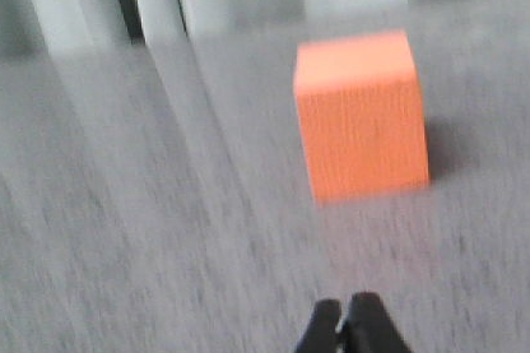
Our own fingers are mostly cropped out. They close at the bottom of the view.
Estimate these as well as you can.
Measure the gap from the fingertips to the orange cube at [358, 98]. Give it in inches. 7.5
